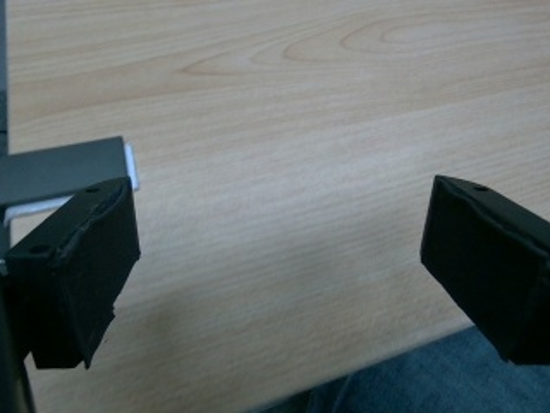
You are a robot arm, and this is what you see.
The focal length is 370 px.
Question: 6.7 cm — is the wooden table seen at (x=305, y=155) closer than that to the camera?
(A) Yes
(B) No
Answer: (B)

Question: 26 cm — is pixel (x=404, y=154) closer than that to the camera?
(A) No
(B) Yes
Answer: (B)

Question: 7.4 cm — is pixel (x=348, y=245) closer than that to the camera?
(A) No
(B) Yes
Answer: (A)

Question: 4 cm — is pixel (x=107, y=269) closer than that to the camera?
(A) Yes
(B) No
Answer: (B)

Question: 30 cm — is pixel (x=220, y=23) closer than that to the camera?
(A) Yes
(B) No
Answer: (A)

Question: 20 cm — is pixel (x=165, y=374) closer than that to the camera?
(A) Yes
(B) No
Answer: (A)

